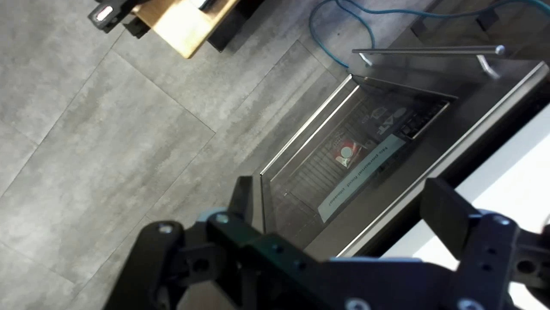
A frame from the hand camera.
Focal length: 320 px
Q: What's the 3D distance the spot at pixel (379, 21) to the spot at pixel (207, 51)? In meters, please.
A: 0.616 m
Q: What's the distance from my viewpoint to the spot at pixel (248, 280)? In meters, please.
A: 0.096 m
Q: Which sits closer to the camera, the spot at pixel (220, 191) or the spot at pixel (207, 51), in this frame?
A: the spot at pixel (207, 51)
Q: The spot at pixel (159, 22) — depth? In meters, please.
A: 0.396 m
